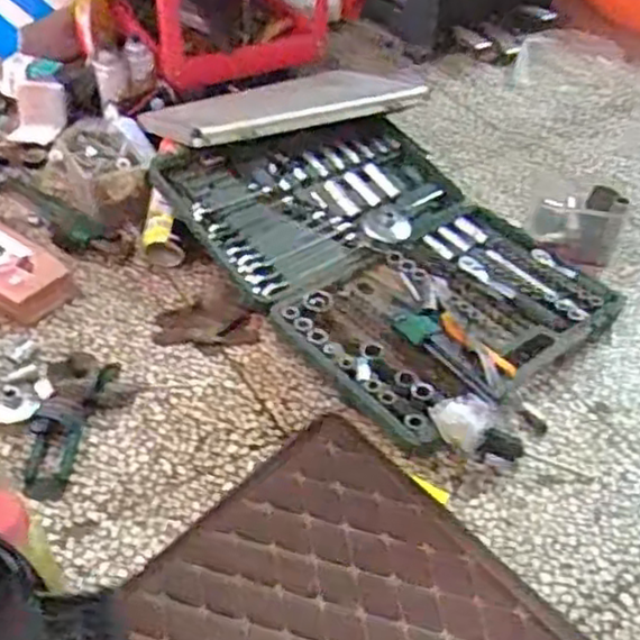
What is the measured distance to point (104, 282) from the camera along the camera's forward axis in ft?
4.09

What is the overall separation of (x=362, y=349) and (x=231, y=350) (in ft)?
0.62

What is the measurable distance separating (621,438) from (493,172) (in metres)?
0.65

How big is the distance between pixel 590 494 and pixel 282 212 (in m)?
0.63

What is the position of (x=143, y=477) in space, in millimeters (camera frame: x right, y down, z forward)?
(-222, 198, 998)

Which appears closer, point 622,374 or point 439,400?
point 439,400

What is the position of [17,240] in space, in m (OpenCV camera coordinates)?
(-0.460, -0.120, 1.220)

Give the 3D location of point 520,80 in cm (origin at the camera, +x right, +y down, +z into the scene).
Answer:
(43.8, -52.3, 175.9)

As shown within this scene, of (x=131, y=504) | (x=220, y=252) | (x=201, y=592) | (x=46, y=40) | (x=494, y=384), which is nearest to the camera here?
(x=201, y=592)

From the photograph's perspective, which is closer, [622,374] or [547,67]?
[622,374]

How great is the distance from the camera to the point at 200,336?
1161 millimetres

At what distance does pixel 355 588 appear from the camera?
2.792ft

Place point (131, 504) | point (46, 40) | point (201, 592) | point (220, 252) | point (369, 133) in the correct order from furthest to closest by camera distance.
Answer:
point (46, 40), point (369, 133), point (220, 252), point (131, 504), point (201, 592)

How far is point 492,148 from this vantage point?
1.57 m

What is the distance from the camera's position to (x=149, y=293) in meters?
1.23

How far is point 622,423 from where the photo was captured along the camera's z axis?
108.9 cm

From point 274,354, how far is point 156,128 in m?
0.52

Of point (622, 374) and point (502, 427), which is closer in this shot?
point (502, 427)

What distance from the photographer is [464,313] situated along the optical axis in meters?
1.15

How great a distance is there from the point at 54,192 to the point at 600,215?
89.4cm

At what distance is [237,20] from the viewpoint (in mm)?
1797

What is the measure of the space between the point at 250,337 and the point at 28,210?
1.586 feet

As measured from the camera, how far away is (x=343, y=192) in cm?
131.6
